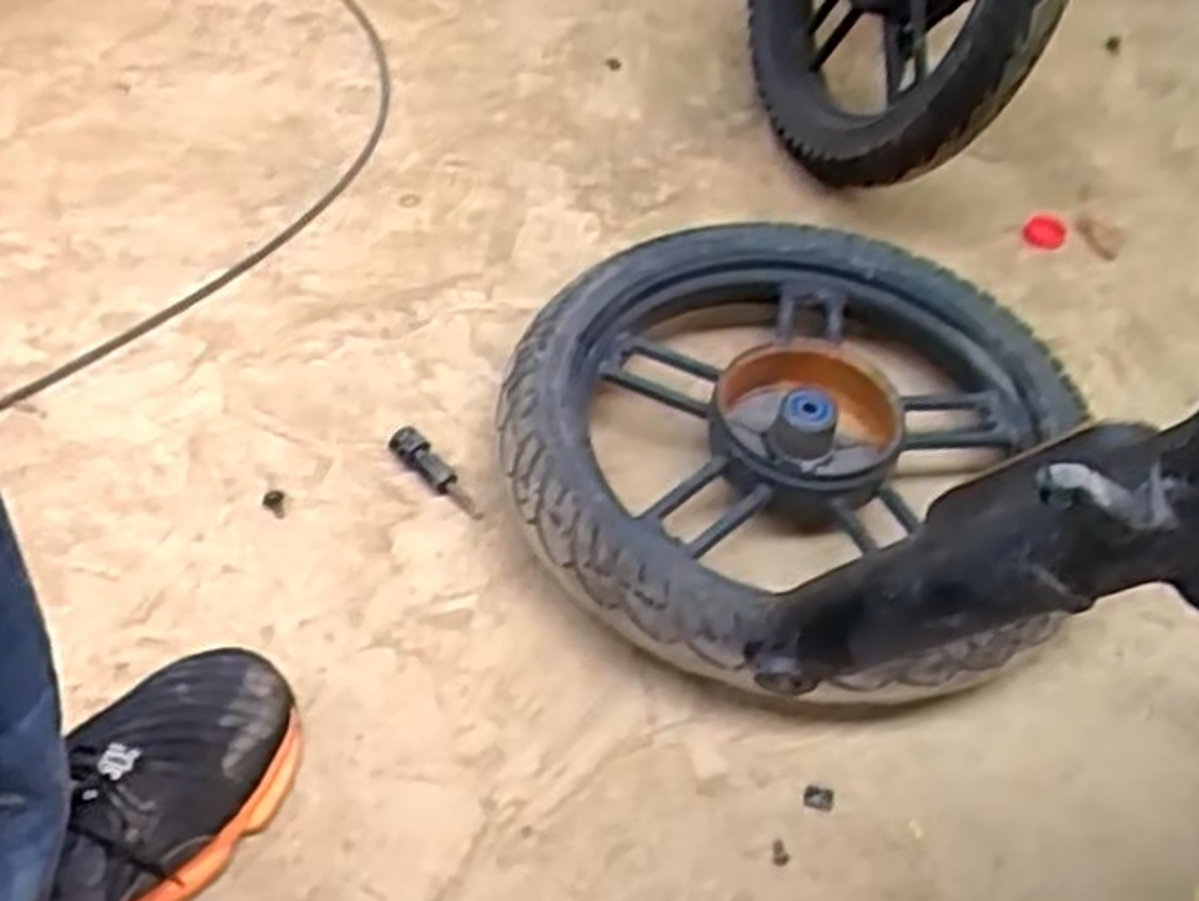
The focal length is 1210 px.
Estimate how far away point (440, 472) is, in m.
0.79
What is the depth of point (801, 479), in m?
0.74
